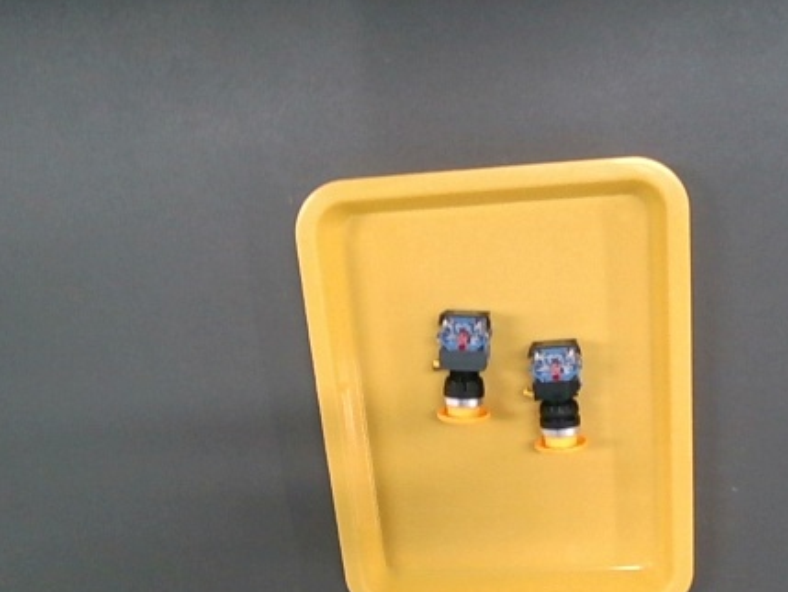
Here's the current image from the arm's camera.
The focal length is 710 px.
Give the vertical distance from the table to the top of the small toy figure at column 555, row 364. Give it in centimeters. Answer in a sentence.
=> It reaches 3.4 cm.
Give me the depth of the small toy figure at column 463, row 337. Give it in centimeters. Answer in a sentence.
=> The depth is 49.5 cm.
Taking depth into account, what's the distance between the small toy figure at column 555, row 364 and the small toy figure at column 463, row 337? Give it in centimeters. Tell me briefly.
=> Approximately 6.6 cm.
